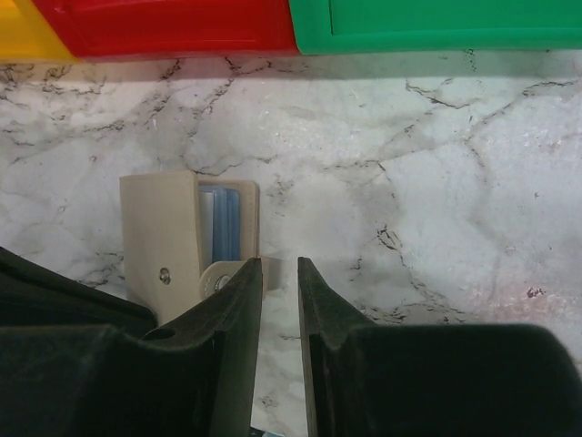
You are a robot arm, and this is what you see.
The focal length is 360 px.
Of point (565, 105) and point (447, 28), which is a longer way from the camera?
Point (565, 105).
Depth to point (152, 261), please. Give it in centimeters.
Depth: 18.6 cm.
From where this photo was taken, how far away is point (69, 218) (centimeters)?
Around 23.5 cm.
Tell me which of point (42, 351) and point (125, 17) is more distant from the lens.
My answer is point (125, 17).
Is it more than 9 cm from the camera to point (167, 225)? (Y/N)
Y.
